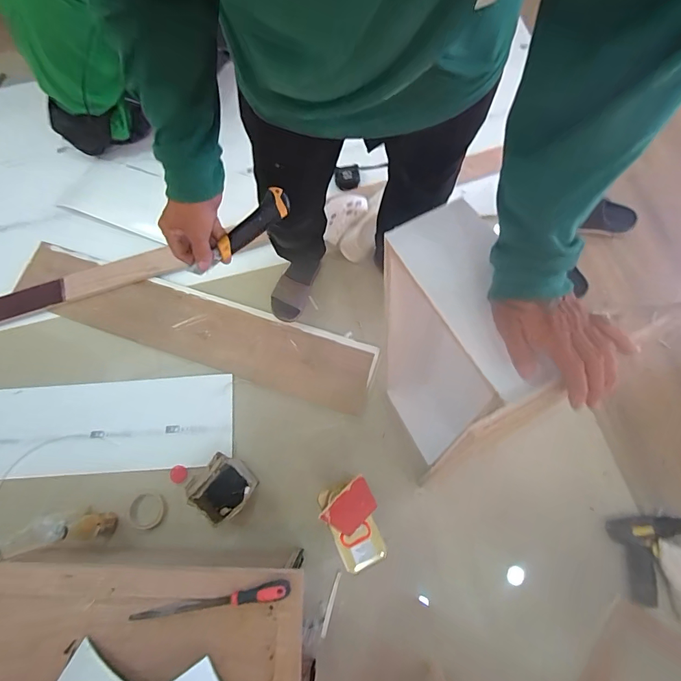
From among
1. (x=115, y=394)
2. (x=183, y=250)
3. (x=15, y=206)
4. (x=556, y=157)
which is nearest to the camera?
(x=556, y=157)

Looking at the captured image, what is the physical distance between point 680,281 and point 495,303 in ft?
3.677

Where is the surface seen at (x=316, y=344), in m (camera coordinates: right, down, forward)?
(-0.068, 0.012, 1.123)

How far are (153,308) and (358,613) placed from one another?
982 millimetres

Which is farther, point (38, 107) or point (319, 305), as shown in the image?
point (38, 107)

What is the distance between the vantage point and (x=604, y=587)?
0.936m

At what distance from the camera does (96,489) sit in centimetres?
103.7

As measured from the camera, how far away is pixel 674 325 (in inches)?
43.93

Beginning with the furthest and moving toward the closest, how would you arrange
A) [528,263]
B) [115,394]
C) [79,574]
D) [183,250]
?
[115,394]
[79,574]
[183,250]
[528,263]

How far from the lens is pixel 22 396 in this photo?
1090 millimetres

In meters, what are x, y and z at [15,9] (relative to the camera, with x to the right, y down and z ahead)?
(-0.781, -0.797, 0.944)

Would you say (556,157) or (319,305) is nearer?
(556,157)

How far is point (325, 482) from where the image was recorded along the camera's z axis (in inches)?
40.40

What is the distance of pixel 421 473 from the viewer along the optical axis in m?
1.038

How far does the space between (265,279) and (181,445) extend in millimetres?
513

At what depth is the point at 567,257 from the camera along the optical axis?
0.391 m

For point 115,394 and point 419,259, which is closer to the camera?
point 419,259

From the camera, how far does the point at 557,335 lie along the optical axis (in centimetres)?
38.6

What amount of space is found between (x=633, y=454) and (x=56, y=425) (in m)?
1.558

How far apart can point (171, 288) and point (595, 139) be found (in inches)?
44.18

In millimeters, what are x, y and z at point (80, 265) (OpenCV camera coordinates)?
(-800, -230, 1205)

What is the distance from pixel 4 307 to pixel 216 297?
0.644 meters

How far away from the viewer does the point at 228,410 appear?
1.077 m
